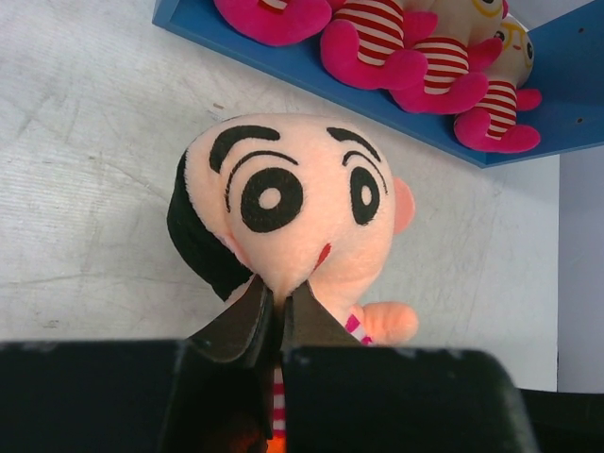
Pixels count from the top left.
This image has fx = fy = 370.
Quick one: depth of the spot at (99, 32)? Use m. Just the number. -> 0.300
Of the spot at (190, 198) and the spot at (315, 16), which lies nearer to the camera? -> spot at (190, 198)
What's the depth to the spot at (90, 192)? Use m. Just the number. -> 0.292
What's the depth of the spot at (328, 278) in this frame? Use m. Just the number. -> 0.146
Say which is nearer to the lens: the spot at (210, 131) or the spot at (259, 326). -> spot at (259, 326)
